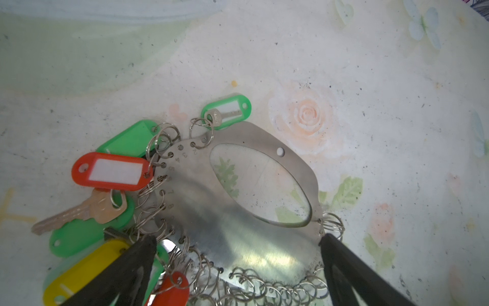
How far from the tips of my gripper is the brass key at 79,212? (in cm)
Approx. 10.5 cm.

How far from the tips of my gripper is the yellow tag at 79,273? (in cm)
Approx. 9.5 cm.

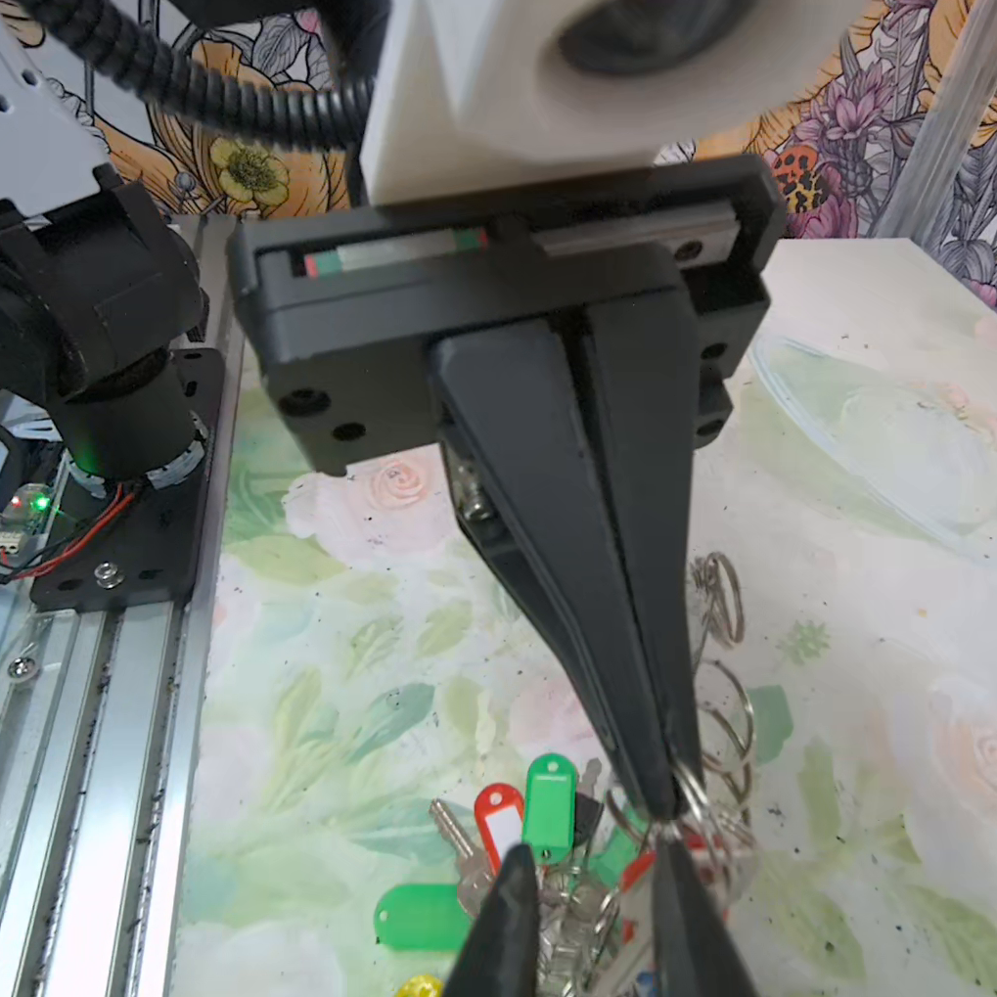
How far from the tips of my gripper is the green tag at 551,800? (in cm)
Approx. 20.7 cm.

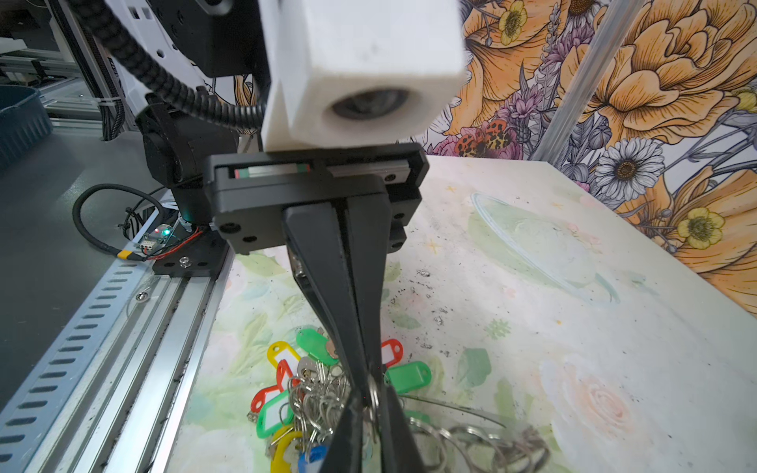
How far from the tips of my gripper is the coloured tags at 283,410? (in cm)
Approx. 15.2 cm.

